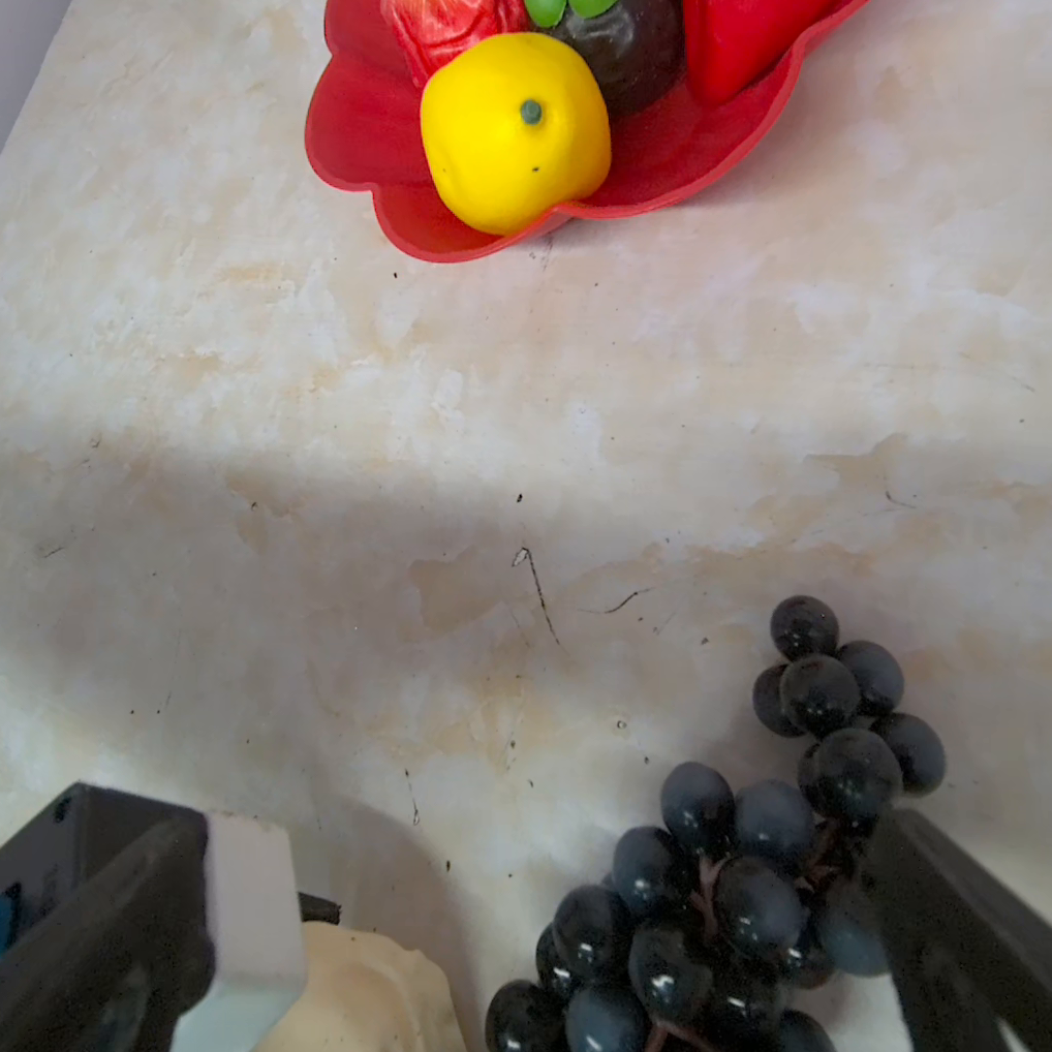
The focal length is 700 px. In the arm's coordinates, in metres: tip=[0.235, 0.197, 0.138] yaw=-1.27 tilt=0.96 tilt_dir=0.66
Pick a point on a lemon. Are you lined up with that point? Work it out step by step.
Lemon: pixel (516, 115)
Where the gripper would land if lowered vertically: (699, 831)
Gap right in the picture ≈ -0.031 m
Gap up in the picture ≈ 0.189 m
Picture right, in the arm's axes = (cos(yaw), sin(yaw)) = (cos(-1.27), sin(-1.27)) = (0.296, -0.955)
Picture up, in the arm's axes = (-sin(yaw), cos(yaw)) = (0.955, 0.296)
Move = gap right · picture right + gap up · picture up = -0.031 · (0.296, -0.955) + 0.189 · (0.955, 0.296) = (0.171, 0.086) m
Goal = tip + move = (0.235, 0.197) + (0.171, 0.086) = (0.406, 0.283) m
Length of the move = √(0.171² + 0.086²) = 0.191 m
Lined up (within 0.02 m)? 0.191 ≥ 0.02, so no
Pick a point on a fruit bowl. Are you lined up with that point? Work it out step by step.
Fruit bowl: pixel (681, 128)
Where the gripper would land if lowered vertically: (699, 831)
Gap right in the picture ≈ 0.005 m (as if seen from straight overhead; perspective puts the point's pixel left of the landing spot)
Gap up in the picture ≈ 0.233 m
Picture right, in the arm's axes = (cos(yaw), sin(yaw)) = (cos(-1.27), sin(-1.27)) = (0.296, -0.955)
Picture up, in the arm's axes = (-sin(yaw), cos(yaw)) = (0.955, 0.296)
Move = gap right · picture right + gap up · picture up = 0.005 · (0.296, -0.955) + 0.233 · (0.955, 0.296) = (0.224, 0.064) m
Goal = tip + move = (0.235, 0.197) + (0.224, 0.064) = (0.459, 0.261) m
Length of the move = √(0.224² + 0.064²) = 0.233 m
Lined up (within 0.02 m)? 0.233 ≥ 0.02, so no
